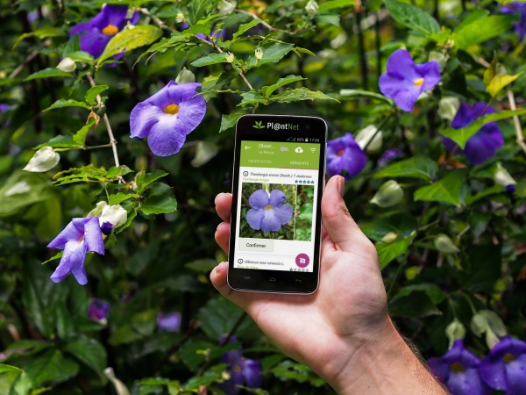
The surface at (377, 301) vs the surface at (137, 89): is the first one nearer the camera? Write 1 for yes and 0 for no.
1

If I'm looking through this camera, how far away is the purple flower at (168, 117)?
around 69.9cm

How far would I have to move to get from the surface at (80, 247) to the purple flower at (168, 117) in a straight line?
around 12.3cm

